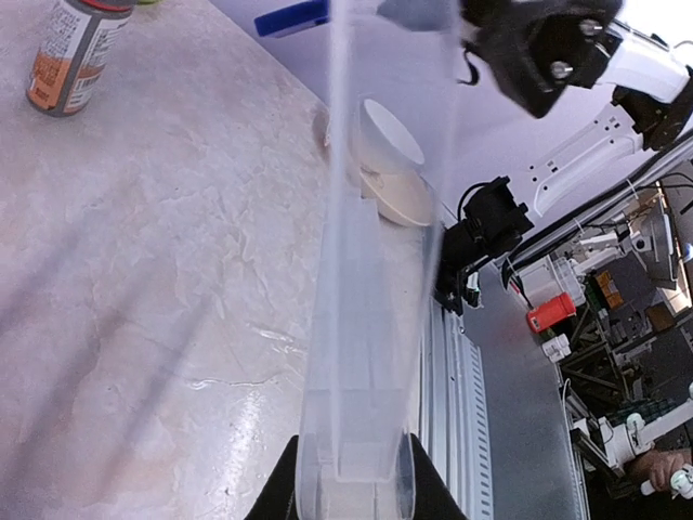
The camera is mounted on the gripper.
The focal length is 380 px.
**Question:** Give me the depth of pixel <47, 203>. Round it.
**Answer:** Pixel <47, 203> sits about 17 cm away.

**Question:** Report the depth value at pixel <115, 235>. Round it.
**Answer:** About 20 cm.

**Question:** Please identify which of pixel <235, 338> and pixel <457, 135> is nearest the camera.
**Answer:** It looks like pixel <235, 338> is nearer.

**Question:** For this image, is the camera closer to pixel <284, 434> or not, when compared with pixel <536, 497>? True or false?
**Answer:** true

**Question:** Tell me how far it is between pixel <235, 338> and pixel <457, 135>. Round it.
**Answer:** I get 57 cm.

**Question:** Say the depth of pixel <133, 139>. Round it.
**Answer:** 25 cm, roughly.

